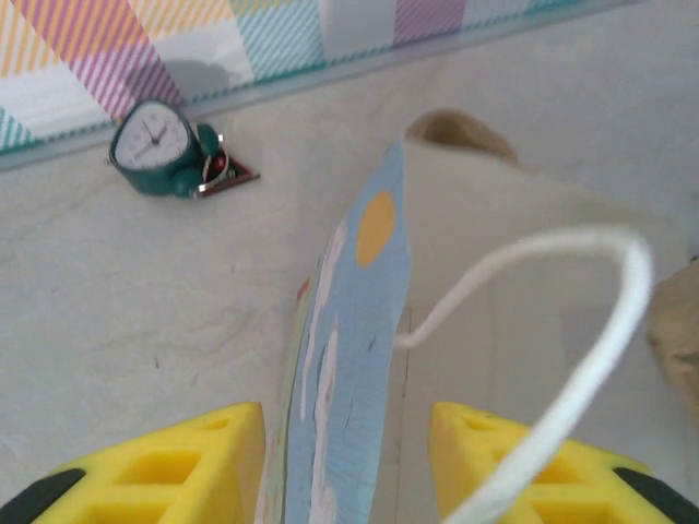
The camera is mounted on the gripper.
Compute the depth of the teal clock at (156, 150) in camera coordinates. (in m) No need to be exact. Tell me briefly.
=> The estimated depth of the teal clock at (156, 150) from the camera is 0.42 m.
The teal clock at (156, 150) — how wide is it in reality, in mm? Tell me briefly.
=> The real-world width of the teal clock at (156, 150) is close to 79 mm.
